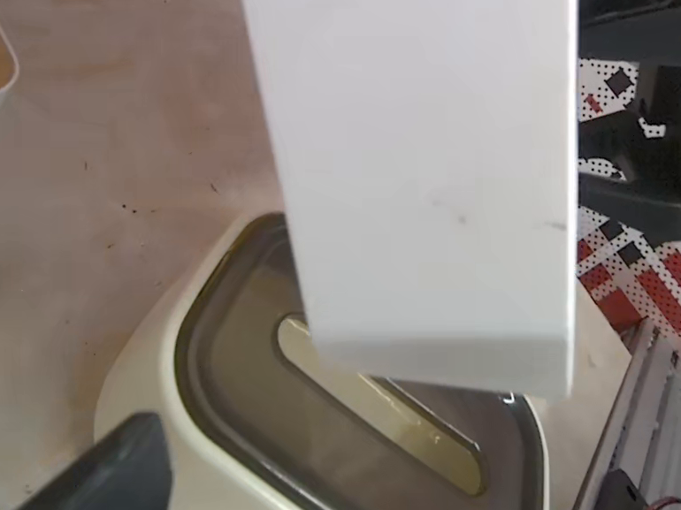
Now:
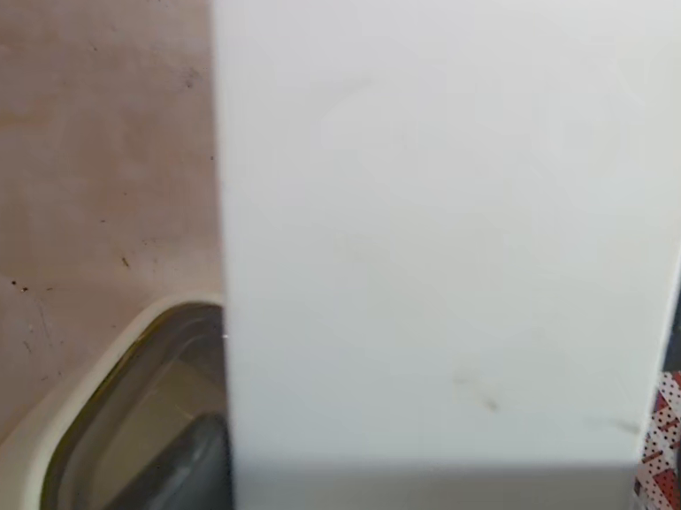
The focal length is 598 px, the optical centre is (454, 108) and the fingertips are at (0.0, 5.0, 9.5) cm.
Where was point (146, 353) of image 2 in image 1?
[238, 261]
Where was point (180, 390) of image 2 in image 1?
[269, 290]
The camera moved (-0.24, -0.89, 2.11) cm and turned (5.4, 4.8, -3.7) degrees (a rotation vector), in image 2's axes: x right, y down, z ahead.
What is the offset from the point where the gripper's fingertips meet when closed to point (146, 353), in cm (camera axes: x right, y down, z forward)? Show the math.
Same point in image 1: (238, 261)
Lens distortion: small, but non-square pixels can throw off triangulation
Estimated depth ≈ 21.7 cm
Right of the camera ≈ -11.2 cm
Down from the camera ≈ 8.4 cm
From the fingertips = (right, down, depth) − fingertips = (-11.2, 8.4, 21.7) − (0.0, 5.0, 9.5) = (-11.2, 3.4, 12.2) cm
Is that point where the fingertips would close? no
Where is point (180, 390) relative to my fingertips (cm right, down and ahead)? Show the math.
Same point in image 1: (269, 290)
Lens distortion: small, but non-square pixels can throw off triangulation
Estimated depth ≈ 22.1 cm
Right of the camera ≈ -10.2 cm
Down from the camera ≈ 9.8 cm
From the fingertips = (right, down, depth) − fingertips = (-10.2, 9.8, 22.1) − (0.0, 5.0, 9.5) = (-10.2, 4.8, 12.6) cm
Is that point where the fingertips would close? no
